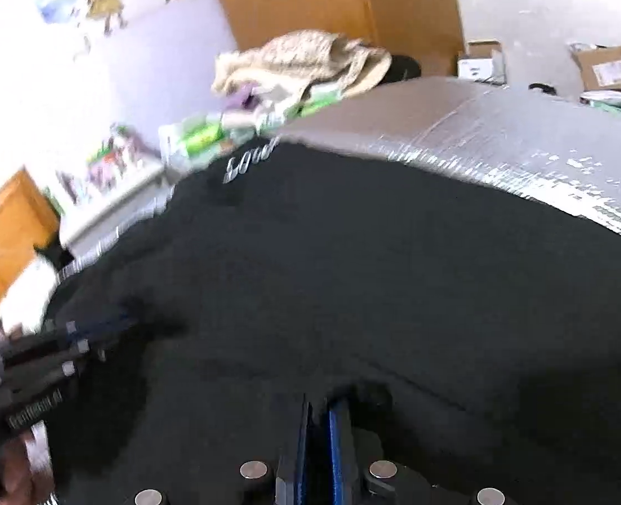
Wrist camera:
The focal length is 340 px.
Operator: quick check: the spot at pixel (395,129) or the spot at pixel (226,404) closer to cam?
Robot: The spot at pixel (226,404).
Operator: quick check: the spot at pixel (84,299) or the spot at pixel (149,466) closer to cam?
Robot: The spot at pixel (149,466).
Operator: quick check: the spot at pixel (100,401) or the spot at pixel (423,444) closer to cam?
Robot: The spot at pixel (423,444).
